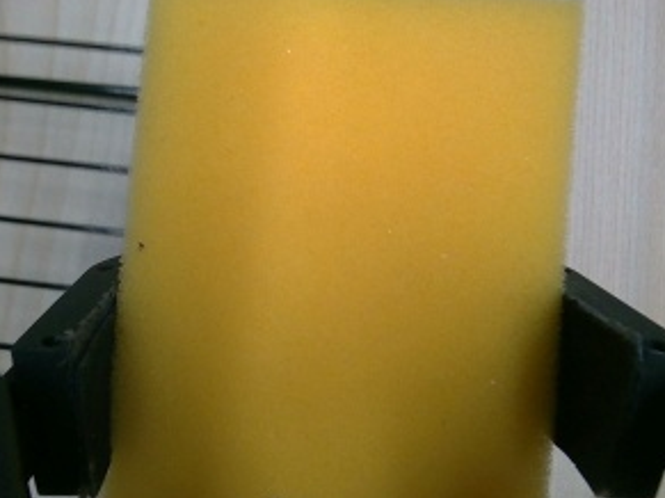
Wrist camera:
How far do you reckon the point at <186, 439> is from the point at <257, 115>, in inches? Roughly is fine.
2 in or so.
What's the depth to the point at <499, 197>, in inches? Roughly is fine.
Depth: 3 in.
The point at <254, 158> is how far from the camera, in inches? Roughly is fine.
That's 3 in.
